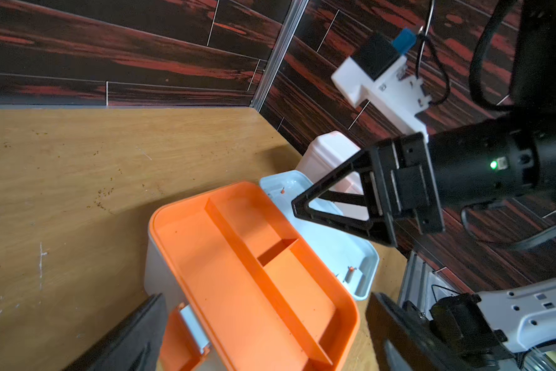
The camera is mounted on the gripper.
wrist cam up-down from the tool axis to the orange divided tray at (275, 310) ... Down 12.4 centimeters.
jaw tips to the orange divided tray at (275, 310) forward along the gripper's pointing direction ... 8.2 centimeters.
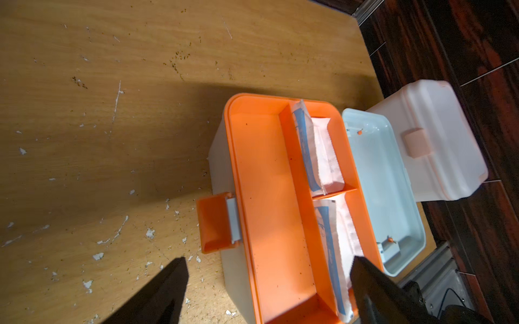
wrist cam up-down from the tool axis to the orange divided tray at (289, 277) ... Down 8.8 centimeters.
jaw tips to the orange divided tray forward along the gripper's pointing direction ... 5.2 centimeters.
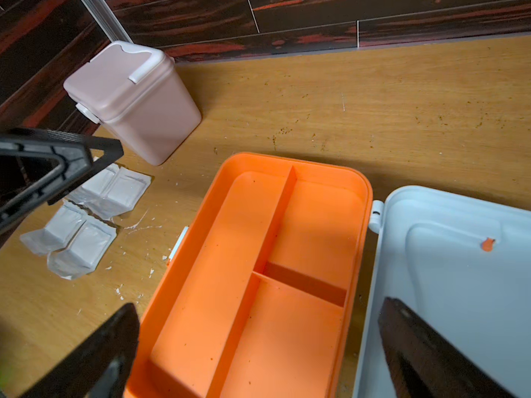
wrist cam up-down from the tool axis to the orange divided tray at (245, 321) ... Down 11.0 centimeters.
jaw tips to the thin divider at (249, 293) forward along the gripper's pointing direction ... 8.3 centimeters.
